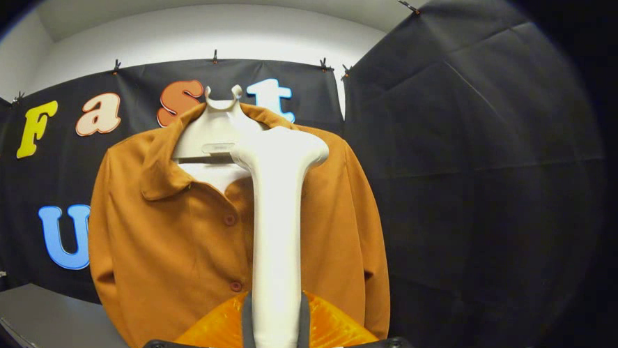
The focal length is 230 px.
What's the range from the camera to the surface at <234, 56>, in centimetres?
From the lens, the surface at <234, 56> is about 97.6 cm away.

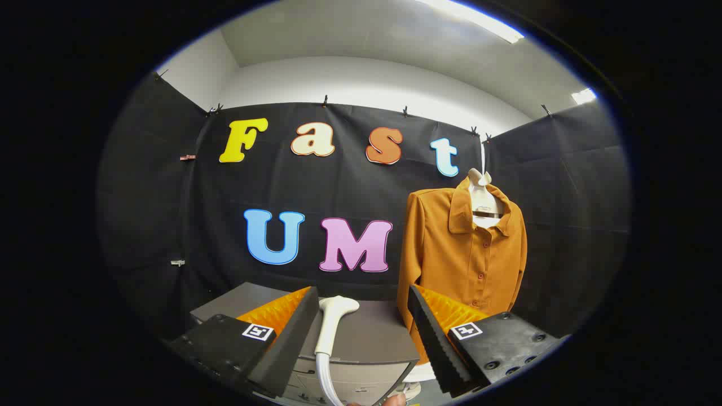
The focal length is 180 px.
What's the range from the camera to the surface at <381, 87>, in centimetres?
From the lens, the surface at <381, 87> is about 101.9 cm away.

